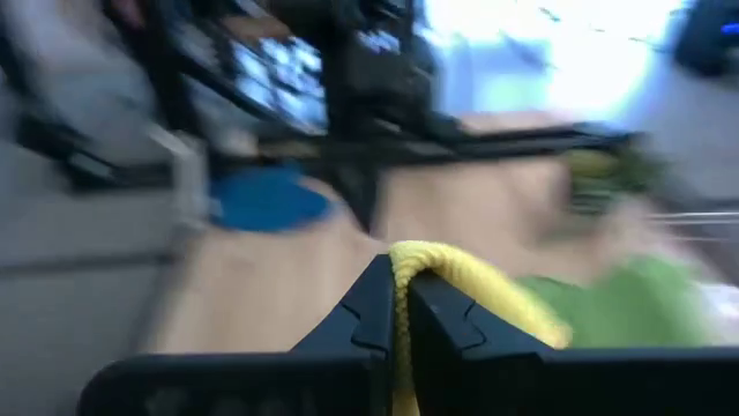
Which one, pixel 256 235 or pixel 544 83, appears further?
pixel 544 83

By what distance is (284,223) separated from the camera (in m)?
0.595

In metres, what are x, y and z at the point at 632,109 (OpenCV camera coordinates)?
(1.790, -0.677, 2.521)

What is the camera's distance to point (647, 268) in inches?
14.75

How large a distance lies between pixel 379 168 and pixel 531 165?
0.471 meters

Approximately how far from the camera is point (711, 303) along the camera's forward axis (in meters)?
0.444

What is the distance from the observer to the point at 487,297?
9.0 cm

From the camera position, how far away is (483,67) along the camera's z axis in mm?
3032

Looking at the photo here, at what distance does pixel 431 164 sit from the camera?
70.3cm

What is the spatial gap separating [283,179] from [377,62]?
1.306ft

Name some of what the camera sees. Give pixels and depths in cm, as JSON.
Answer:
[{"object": "yellow towel", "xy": [407, 257], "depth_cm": 9.5}]

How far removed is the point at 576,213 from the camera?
0.545m

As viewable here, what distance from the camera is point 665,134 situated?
2.271 m

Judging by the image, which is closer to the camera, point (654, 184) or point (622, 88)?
point (654, 184)

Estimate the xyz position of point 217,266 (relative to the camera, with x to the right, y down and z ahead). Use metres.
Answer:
(-0.219, 0.083, 0.545)

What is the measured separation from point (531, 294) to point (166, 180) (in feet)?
2.078

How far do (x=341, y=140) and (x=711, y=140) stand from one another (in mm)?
2792

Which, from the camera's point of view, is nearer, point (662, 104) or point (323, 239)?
point (323, 239)
